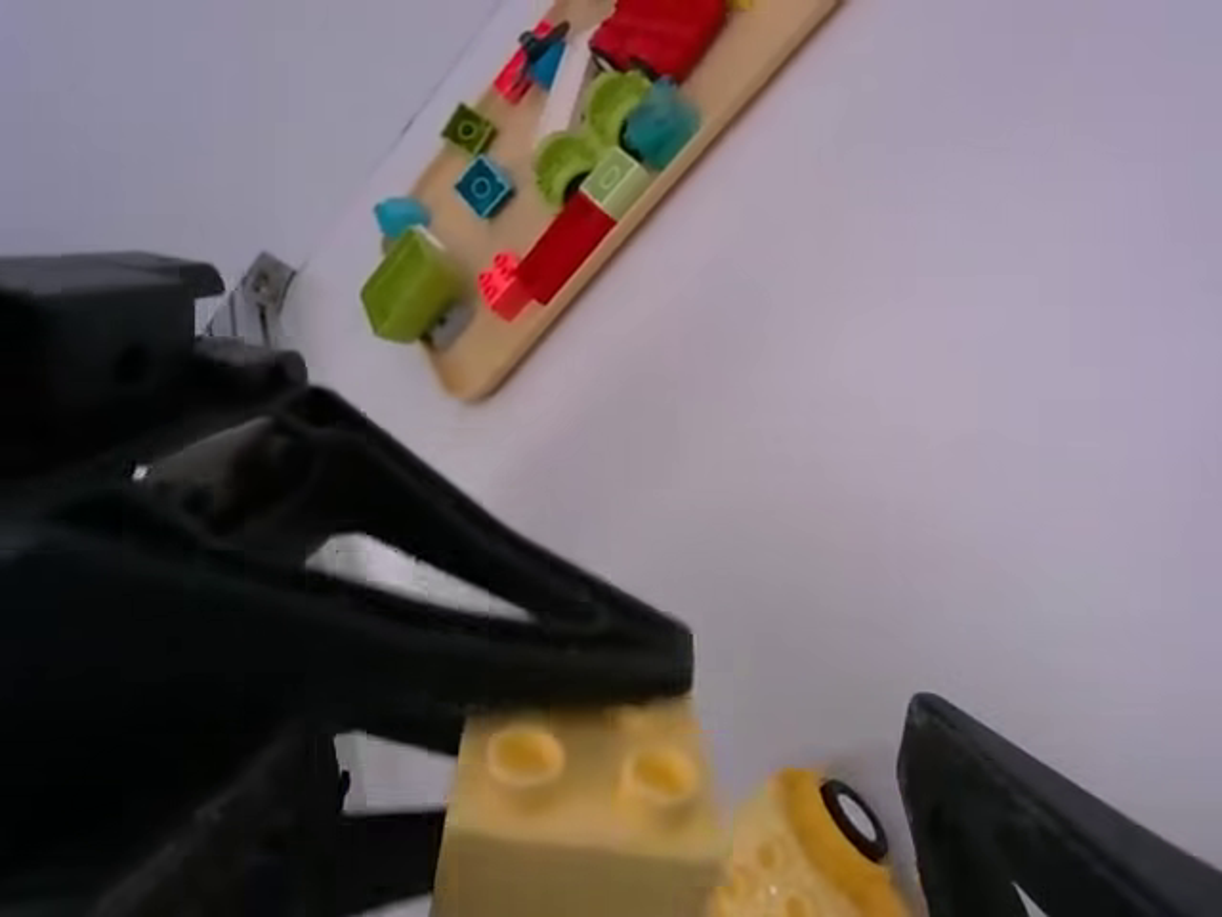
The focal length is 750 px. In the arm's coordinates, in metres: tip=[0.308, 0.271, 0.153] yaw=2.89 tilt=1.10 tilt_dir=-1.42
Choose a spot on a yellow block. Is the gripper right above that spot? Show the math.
Yellow block: at (581, 824)
Spot straight below the gripper: (618, 742)
Error right in the picture ~ 0.005 m, after correcting for the viewing angle (in raw pixels, the point is left of the landing spot)
Error up in the picture ~ -0.010 m
Picture right, in the arm's axes = (cos(yaw), sin(yaw)) = (cos(2.89), sin(2.89)) = (-0.969, 0.249)
Picture up, in the arm's axes = (-sin(yaw), cos(yaw)) = (-0.249, -0.969)
Move = error right * picture right + error up * picture up = 0.005 * (-0.969, 0.249) + (-0.010) * (-0.249, -0.969) = (-0.002, 0.011) m
New position = tip + move = (0.308, 0.271) + (-0.002, 0.011) = (0.306, 0.282) m
Length of the move = sqrt((-0.002)**2 + 0.011**2) = 0.011 m
Lined up (within 0.02 m)? 0.011 < 0.02, so yes
